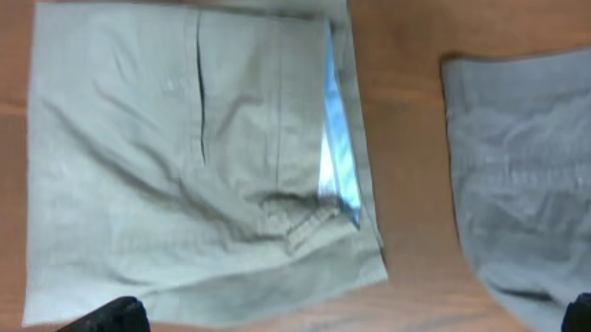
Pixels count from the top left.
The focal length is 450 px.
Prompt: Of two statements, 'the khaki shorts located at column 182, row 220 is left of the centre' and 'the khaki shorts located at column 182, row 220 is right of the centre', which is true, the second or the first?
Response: The first

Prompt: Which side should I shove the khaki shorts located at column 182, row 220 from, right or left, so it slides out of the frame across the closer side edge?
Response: Right

